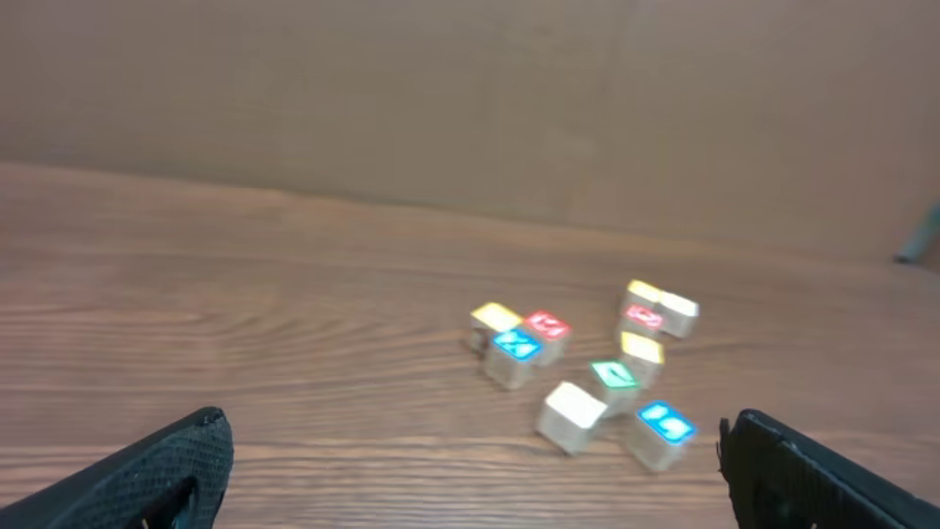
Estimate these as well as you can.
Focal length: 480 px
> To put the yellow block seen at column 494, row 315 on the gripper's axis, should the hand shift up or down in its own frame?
down
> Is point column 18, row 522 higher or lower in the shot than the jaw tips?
lower
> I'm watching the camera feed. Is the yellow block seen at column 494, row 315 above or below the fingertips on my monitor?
above
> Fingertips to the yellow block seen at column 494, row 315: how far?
29.8 cm
